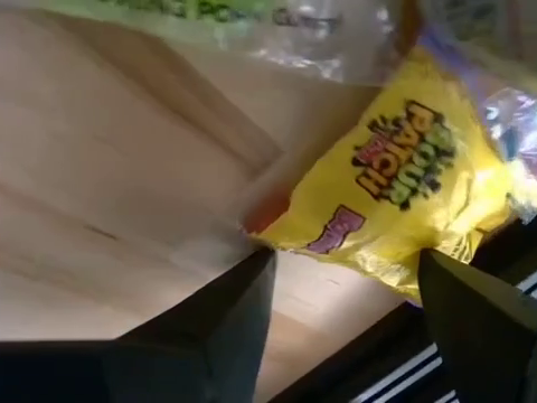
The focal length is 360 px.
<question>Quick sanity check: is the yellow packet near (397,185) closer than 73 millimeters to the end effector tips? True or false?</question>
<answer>true</answer>
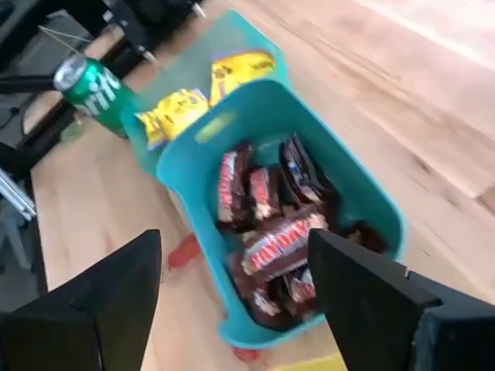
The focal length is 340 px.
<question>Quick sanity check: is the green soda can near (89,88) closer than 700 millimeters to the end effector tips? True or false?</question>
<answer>true</answer>
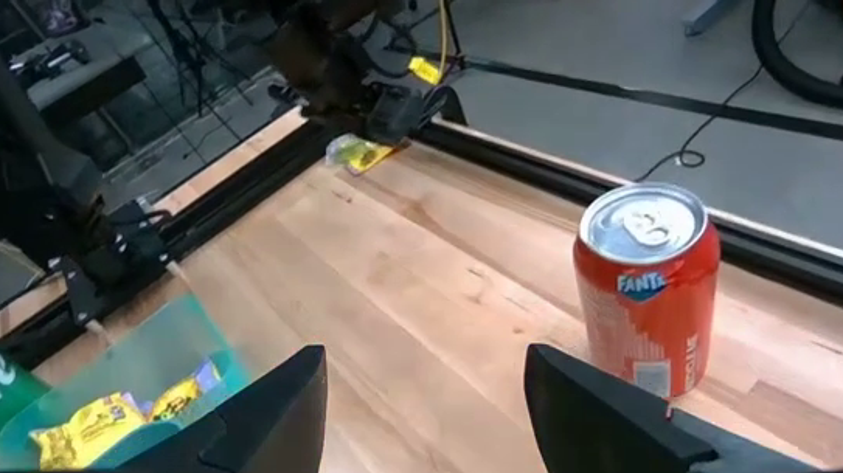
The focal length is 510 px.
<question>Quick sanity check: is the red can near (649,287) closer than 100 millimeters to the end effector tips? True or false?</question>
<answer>false</answer>
